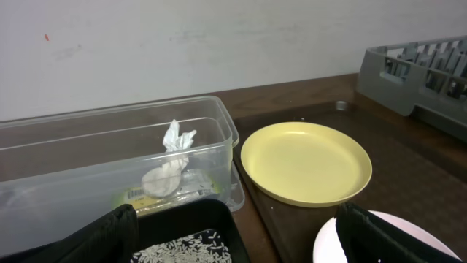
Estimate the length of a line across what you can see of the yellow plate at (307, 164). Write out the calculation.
Physical span ≈ 17.9 cm
Edge pixels: (242, 152), (370, 177)
Span in the image = √((370 − 242)² + (177 − 152)²) = 130 px
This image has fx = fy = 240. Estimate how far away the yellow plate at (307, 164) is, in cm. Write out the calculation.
Depth = focal length × physical span / span in the image = 240 × 17.9 / 130 = 33.0 cm
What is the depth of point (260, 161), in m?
0.367
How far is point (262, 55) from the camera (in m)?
0.597
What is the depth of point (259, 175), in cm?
34.1
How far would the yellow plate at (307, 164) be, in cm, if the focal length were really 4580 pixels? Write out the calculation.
Depth = focal length × physical span / span in the image = 4580 × 17.9 / 130 = 630.6 cm
